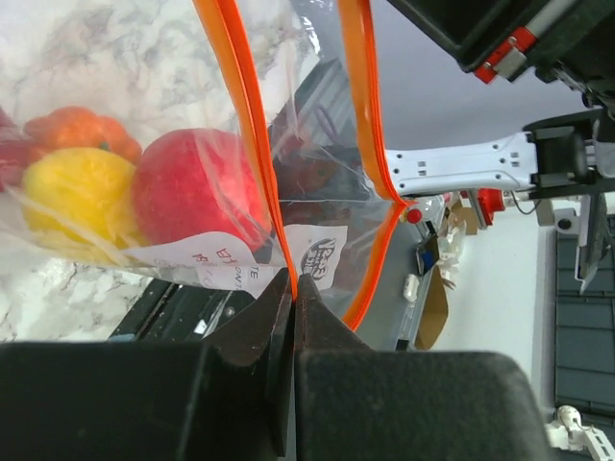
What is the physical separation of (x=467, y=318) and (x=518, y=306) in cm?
31.7

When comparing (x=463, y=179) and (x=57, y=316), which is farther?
(x=463, y=179)

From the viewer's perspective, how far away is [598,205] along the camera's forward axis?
55.4cm

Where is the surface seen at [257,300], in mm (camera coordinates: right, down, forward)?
(-15, 19, 109)

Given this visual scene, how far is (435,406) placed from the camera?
0.100 feet

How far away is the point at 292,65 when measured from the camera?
593mm

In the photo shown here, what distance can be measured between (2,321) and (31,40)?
9.16 inches

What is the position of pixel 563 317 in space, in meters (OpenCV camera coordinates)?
(1.447, 0.470, 2.126)

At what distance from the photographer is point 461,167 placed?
43.3 cm

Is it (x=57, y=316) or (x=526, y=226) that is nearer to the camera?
(x=57, y=316)

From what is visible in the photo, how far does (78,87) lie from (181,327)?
0.26 meters

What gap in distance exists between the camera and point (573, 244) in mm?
2360

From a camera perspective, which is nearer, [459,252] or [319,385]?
[319,385]

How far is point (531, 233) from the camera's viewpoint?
2604 millimetres

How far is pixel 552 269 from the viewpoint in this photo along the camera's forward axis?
93.21 inches

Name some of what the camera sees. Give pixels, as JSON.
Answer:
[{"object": "orange zipper", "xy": [252, 126]}, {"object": "red fruit", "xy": [197, 187]}]

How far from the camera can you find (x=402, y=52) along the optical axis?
0.63m

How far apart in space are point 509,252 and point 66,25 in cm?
281.0
